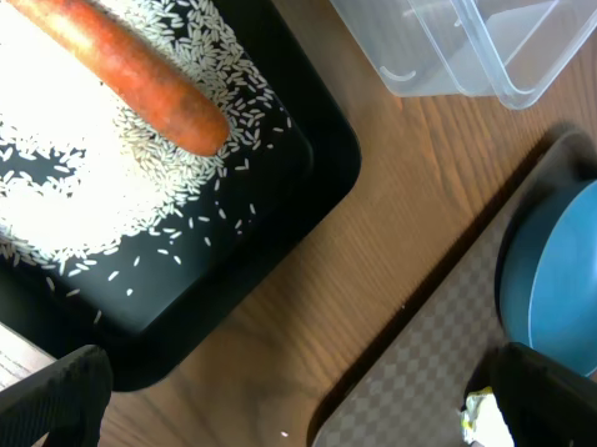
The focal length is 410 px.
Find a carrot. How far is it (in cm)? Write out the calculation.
Location: (151, 85)
Edge pixels: (105, 82), (140, 41)
Size in the image = √((140 - 105)² + (82 - 41)²) = 54 px
True size ≈ 2.5 cm
Depth = focal length · true size / size in the image = 410 · 2.5 / 54 = 19.0 cm
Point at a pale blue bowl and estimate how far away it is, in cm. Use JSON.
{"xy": [576, 265], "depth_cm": 42.8}
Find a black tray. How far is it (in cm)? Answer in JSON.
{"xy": [151, 329], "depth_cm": 23.2}
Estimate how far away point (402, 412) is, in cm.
34.7
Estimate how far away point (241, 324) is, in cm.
26.5
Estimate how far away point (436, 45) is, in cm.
21.3
